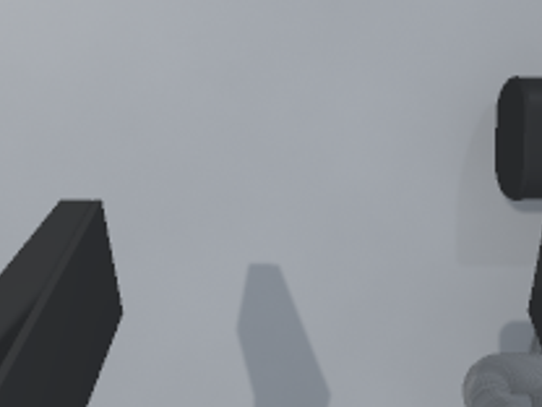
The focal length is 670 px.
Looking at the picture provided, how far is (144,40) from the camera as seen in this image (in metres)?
0.171

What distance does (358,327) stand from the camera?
0.183m

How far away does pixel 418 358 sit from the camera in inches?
7.26

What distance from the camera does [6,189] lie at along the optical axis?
174 mm

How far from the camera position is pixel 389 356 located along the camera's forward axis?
184 mm

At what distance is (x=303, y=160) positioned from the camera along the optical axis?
176 millimetres

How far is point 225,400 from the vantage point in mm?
184

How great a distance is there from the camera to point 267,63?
0.565 ft

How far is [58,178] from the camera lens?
6.87 inches
